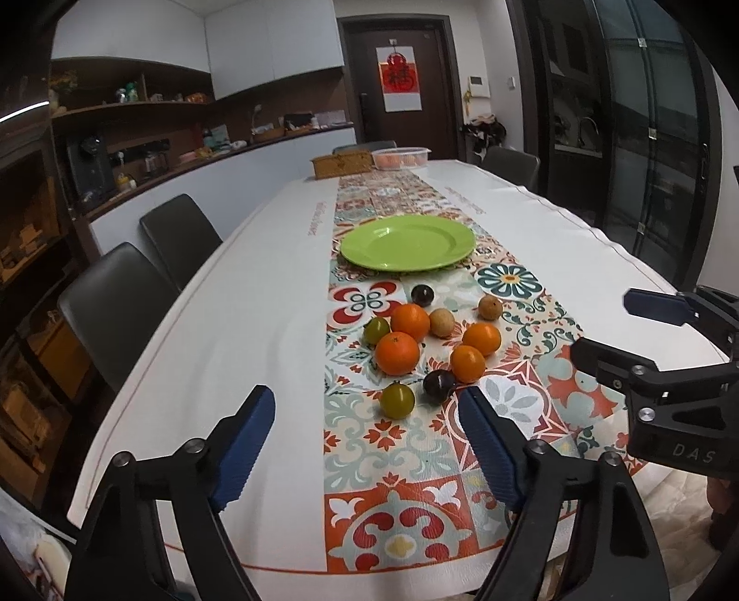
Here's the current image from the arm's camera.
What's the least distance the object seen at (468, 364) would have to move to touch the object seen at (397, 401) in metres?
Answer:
0.04
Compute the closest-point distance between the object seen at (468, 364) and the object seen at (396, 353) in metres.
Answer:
0.03
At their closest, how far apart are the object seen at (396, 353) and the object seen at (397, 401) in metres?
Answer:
0.02
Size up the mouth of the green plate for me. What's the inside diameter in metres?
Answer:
0.19
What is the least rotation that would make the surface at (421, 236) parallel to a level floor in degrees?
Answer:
4
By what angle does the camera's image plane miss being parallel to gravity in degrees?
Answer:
35
